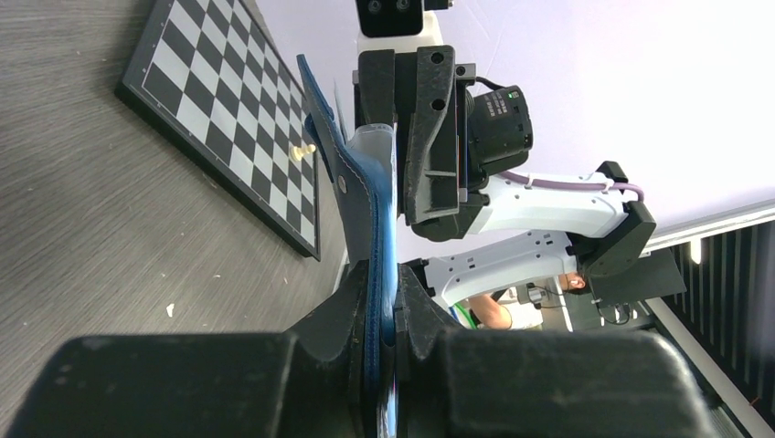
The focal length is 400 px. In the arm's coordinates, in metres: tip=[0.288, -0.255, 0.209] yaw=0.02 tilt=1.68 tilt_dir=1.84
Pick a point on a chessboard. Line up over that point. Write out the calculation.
Chessboard: pixel (208, 84)
Where the gripper would land: (13, 390)
Error right in the image ≈ -0.059 m, ignoring height (the point only appears right of the landing spot because of the viewpoint)
Error up in the image ≈ 0.302 m
Image right, in the arm's axes = (cos(yaw), sin(yaw)) = (cos(0.02), sin(0.02)) = (1.000, 0.020)
Image up, in the arm's axes = (-sin(yaw), cos(yaw)) = (-0.020, 1.000)
Move = error right × image right + error up × image up = -0.059 × (1.000, 0.020) + 0.302 × (-0.020, 1.000) = (-0.065, 0.301) m
New position = tip + move = (0.288, -0.255) + (-0.065, 0.301) = (0.223, 0.046) m
Distance to move = √((-0.065)² + 0.301²) = 0.308 m
Already lined up (within 0.02 m)? 0.308 ≥ 0.02, so no
